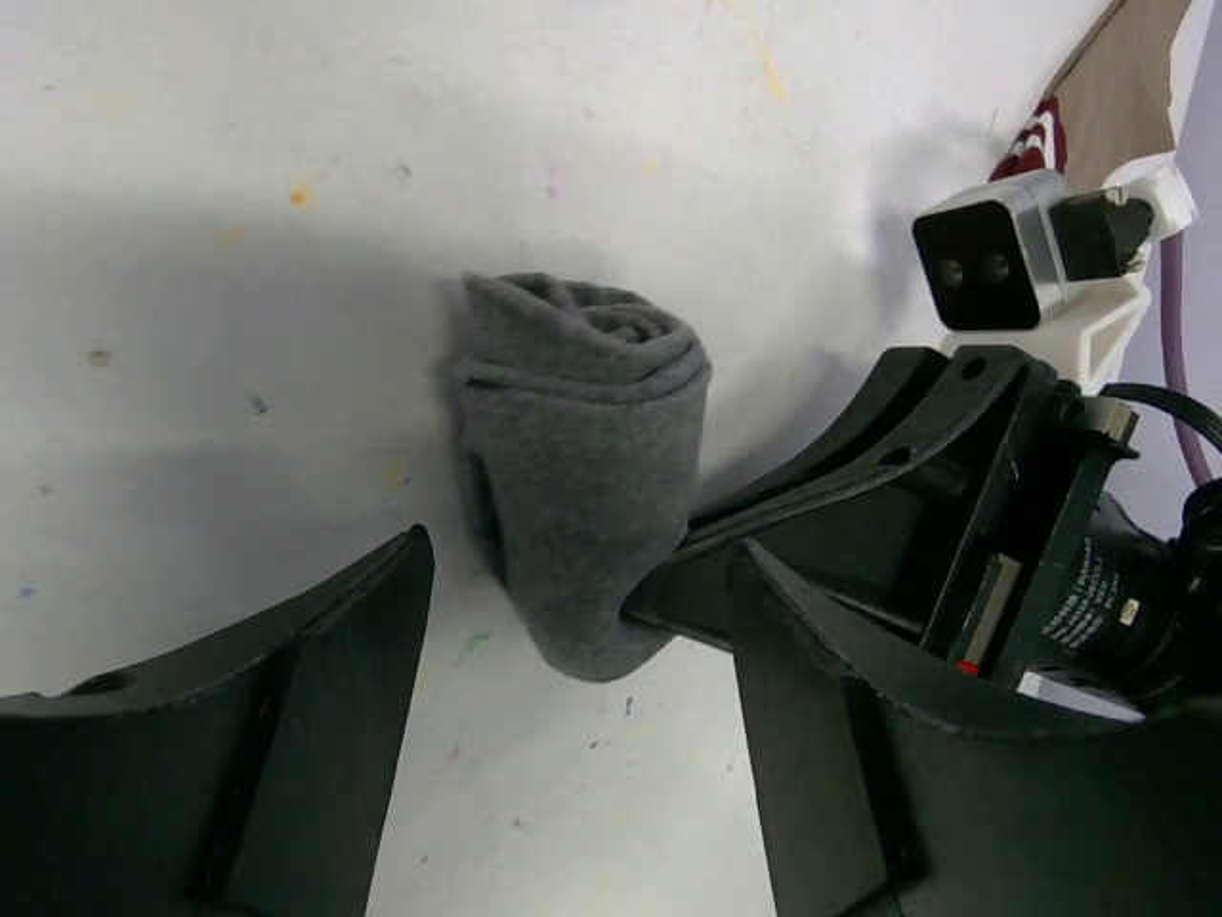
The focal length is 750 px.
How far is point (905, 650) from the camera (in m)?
0.092
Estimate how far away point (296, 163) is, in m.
0.135
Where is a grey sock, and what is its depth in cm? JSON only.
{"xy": [583, 381], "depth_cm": 14.7}
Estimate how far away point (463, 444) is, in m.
0.171
